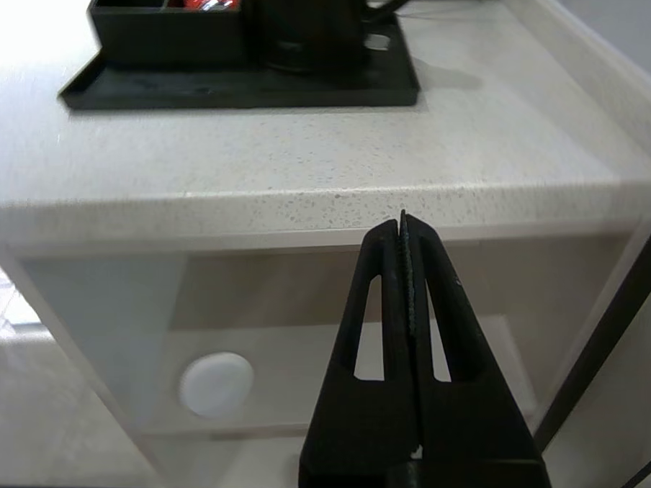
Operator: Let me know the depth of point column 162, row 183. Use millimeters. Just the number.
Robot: 364
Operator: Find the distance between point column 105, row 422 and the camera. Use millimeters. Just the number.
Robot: 1153
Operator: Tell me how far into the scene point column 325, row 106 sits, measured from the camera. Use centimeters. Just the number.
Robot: 45.6
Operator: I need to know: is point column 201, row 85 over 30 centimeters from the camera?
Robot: yes
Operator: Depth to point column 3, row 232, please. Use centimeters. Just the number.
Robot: 36.5
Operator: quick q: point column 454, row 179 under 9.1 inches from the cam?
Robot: no
